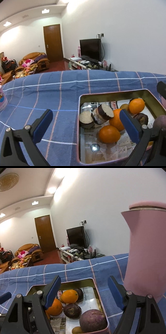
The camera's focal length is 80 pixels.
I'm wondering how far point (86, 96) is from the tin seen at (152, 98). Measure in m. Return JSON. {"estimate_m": 0.182}
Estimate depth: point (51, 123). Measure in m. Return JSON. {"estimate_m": 0.167}
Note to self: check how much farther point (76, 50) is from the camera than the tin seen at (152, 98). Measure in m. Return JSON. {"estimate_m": 2.485}
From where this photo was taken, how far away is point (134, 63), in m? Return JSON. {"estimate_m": 0.948}
